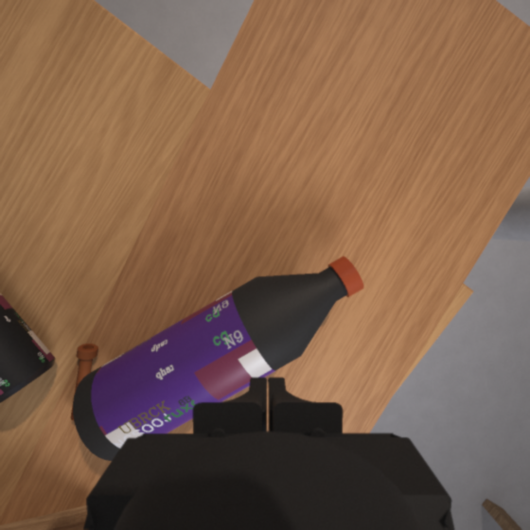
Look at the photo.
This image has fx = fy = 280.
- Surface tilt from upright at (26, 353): 14 degrees
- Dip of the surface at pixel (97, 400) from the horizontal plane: 37 degrees
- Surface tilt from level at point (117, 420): 7 degrees
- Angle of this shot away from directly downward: 9 degrees
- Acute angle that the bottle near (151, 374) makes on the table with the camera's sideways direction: 30 degrees
